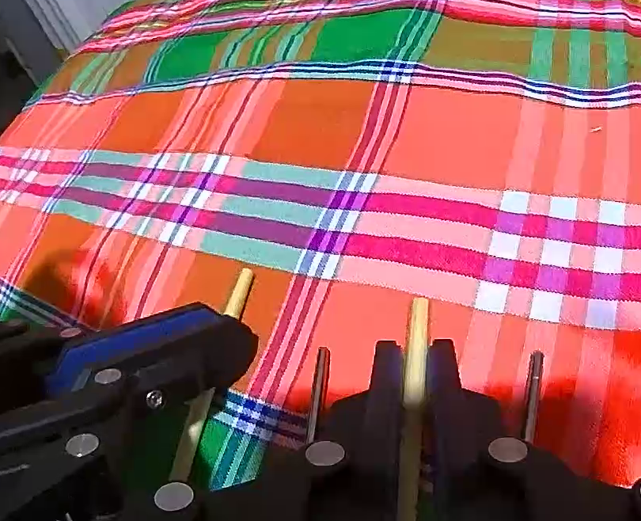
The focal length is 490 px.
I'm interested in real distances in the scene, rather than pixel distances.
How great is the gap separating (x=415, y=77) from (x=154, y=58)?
179 millimetres

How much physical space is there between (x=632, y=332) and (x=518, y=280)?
3.5 centimetres

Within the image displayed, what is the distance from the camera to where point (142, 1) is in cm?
37.9

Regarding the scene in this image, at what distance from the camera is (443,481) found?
0.073 meters

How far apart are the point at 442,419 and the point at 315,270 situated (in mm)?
75

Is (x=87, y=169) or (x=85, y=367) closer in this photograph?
(x=85, y=367)

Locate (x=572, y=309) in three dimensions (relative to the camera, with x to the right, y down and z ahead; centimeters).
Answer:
(6.6, 1.4, 11.7)

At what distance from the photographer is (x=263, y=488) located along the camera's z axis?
7.2 centimetres

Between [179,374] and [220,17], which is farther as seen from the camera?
[220,17]

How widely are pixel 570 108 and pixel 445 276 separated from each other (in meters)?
0.079

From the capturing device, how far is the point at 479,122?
0.526 feet

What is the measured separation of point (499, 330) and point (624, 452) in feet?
0.153

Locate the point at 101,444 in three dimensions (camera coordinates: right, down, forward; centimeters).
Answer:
(-4.3, 3.4, 8.1)

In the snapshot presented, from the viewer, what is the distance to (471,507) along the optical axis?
2.65 inches

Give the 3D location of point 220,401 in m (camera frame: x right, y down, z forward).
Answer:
(-0.031, 0.042, 0.142)

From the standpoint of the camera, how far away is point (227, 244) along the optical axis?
0.563 feet

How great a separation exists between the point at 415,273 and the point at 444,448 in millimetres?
68

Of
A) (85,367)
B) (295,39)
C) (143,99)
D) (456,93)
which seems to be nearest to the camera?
(85,367)

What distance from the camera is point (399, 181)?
0.159 m

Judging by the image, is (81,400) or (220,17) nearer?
(81,400)

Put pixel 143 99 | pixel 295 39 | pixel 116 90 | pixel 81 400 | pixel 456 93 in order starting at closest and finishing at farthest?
1. pixel 81 400
2. pixel 456 93
3. pixel 295 39
4. pixel 143 99
5. pixel 116 90

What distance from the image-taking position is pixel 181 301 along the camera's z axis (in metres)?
0.167

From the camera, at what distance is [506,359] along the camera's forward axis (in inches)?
4.61
